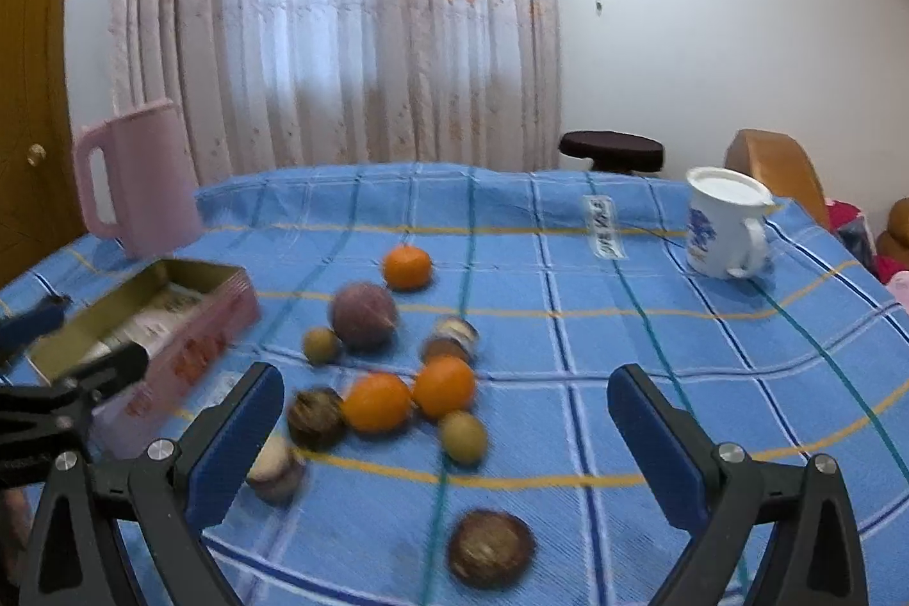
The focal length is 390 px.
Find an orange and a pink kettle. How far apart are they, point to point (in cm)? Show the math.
Orange: pixel (444, 385), depth ≈ 21.6 cm
Pink kettle: pixel (152, 183), depth ≈ 43.0 cm
Gap across the image ≈ 43.9 cm
Depth gap = 43.0 − 21.6 = 21.4 cm
Straight-line distance = √(gap across the image² + depth gap²) = √(43.9² + 21.4²) = 48.8 cm
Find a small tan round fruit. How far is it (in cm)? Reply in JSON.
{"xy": [462, 434], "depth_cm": 18.9}
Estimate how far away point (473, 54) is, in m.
1.767
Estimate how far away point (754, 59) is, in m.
1.549
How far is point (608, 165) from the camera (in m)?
1.929
